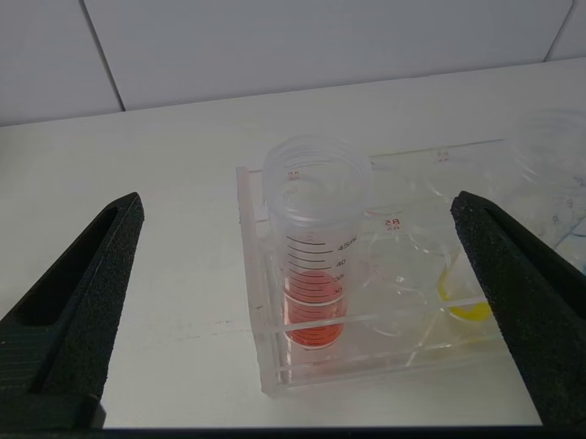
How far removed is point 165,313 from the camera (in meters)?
0.220

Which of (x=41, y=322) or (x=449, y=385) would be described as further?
(x=449, y=385)

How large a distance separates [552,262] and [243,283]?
17.0 cm

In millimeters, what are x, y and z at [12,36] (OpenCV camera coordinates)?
(-215, -140, 285)

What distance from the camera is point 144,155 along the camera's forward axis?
30.7 centimetres

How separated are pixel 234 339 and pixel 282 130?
0.179 m

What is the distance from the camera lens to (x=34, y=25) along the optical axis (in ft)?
0.923

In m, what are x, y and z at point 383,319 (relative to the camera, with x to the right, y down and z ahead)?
(0.049, 0.054, 0.217)

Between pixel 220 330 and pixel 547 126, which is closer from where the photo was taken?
pixel 220 330

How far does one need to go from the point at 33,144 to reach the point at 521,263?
360 mm

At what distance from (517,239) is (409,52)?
0.301m

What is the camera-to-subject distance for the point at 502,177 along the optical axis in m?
0.288

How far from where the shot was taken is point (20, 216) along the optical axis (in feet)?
0.878

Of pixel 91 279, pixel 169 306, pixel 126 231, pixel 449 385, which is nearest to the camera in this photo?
pixel 91 279

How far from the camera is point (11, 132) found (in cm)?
32.8

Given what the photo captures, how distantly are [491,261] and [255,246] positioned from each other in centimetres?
16.2

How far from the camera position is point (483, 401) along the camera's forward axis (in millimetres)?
192

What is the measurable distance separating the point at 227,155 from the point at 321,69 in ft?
0.401

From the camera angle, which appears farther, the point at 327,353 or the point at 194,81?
the point at 194,81

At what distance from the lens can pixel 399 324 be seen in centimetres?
21.5

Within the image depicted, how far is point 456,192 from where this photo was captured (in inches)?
10.95

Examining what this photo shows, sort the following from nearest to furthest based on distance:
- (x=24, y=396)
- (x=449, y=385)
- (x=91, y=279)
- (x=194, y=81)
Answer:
(x=24, y=396), (x=91, y=279), (x=449, y=385), (x=194, y=81)

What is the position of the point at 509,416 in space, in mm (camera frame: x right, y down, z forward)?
(100, 91, 188)
